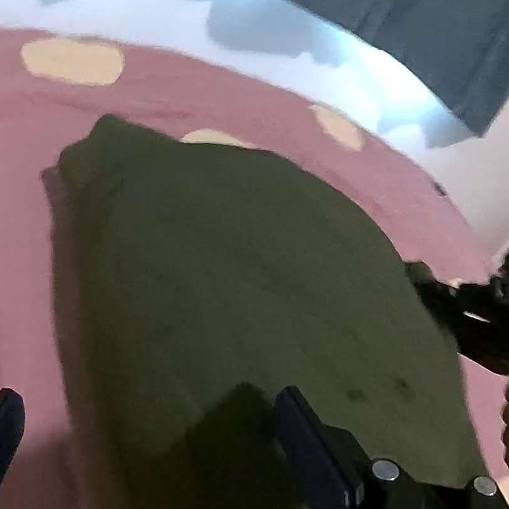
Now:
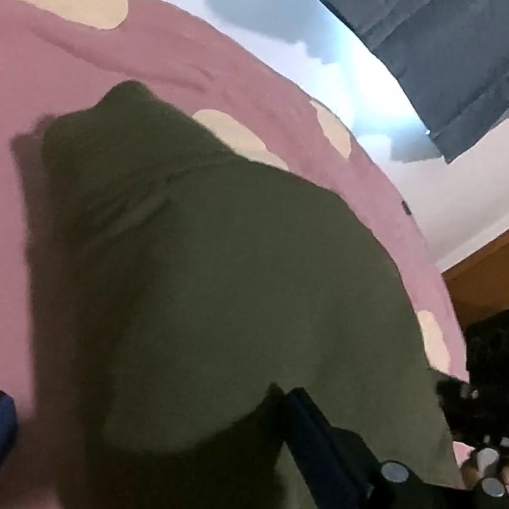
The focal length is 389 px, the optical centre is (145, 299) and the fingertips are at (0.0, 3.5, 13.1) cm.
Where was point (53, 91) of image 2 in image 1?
[66, 137]
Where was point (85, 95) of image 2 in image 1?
[82, 131]
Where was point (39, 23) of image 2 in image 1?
[51, 92]
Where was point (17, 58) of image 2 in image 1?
[35, 123]
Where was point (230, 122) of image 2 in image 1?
[215, 134]
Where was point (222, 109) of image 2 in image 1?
[209, 126]
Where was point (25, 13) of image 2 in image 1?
[40, 86]
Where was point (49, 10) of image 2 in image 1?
[59, 79]
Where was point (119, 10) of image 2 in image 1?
[116, 67]
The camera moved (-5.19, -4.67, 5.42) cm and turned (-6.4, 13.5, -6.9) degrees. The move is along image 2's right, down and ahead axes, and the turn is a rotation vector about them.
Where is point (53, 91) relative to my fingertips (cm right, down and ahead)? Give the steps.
Match in image 1: (66, 137)
Lens distortion: noticeable, but triangulation still works here
Corrected for the turn = (66, 137) rotated by (6.4, -13.5, 6.9) degrees = (-18, 52)
Parallax in x = -18 - 53 = -71 px
Pixels from centre = -18 - 145 = -163 px
Depth = (focal length * move right - pixels from centre * move ahead) / parallax = (389 * (-5.19) - (-163) * 5.42) / (-71) = (-2018.91 - (-883.46)) / (-71) = -1135.45 / (-71) = 16.0 cm
Right of the camera ≈ -4.3 cm
Down from the camera ≈ -9.7 cm
Offset = (right, down, depth) - fingertips = (-4.3, -9.7, 16.0) - (0.0, 3.5, 13.1) = (-4.3, -13.2, 2.9) cm
Would closing now pinch that exact spot? no
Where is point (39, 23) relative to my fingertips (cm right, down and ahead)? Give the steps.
Match in image 1: (51, 92)
Lens distortion: too large to triangulate
Depth ≈ 17.4 cm
Right of the camera ≈ -6.0 cm
Down from the camera ≈ -15.6 cm
Offset = (right, down, depth) - fingertips = (-6.0, -15.6, 17.4) - (0.0, 3.5, 13.1) = (-6.0, -19.1, 4.3) cm
Would closing now pinch that exact spot? no
